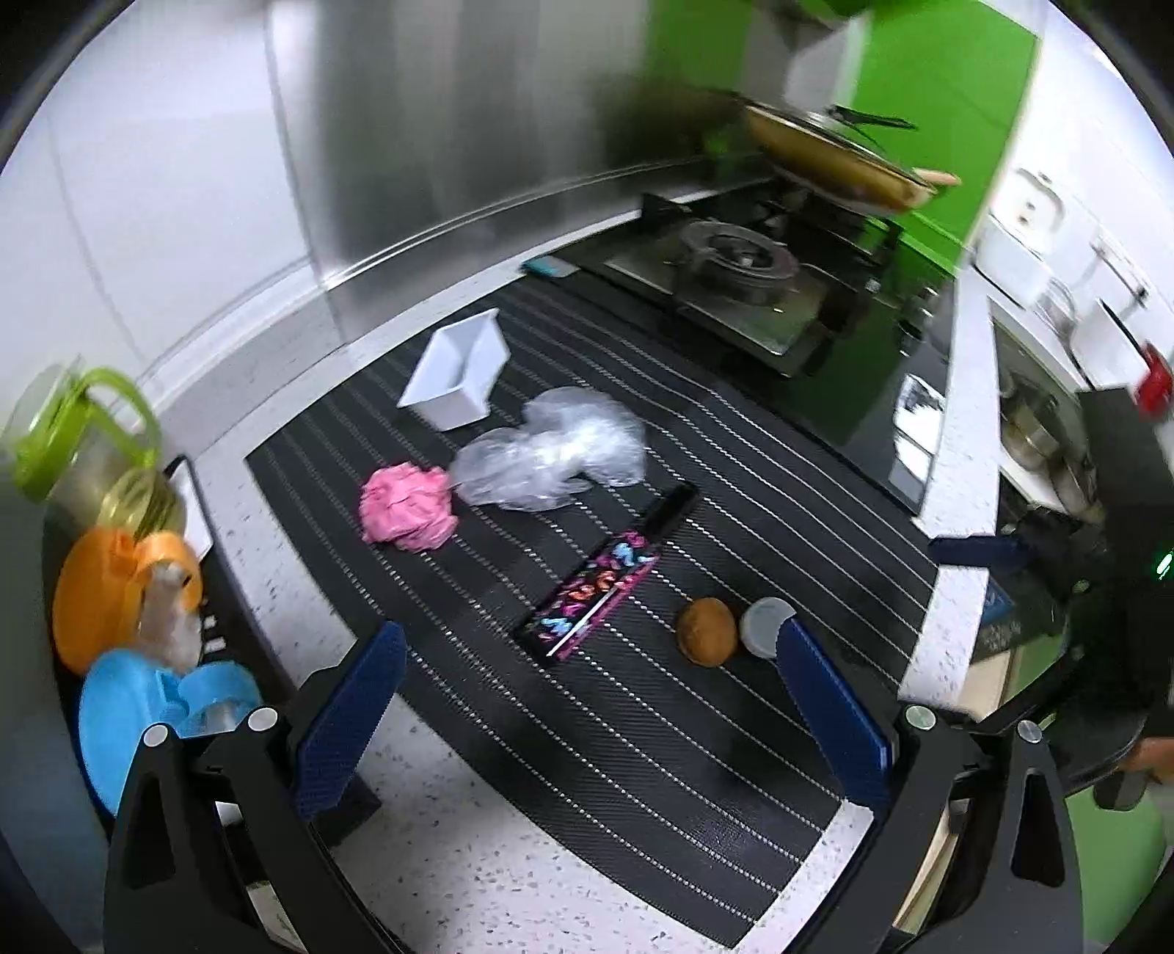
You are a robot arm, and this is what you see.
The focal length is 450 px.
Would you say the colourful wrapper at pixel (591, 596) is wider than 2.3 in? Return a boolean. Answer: False
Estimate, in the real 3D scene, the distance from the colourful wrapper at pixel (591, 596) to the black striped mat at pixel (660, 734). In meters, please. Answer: 0.078 m
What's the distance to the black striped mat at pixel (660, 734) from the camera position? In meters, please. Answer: 0.196 m
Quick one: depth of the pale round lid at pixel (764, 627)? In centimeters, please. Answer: 21.9 cm
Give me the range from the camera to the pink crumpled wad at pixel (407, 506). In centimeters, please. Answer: 21.2 cm
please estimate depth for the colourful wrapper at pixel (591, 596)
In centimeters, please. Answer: 21.0 cm
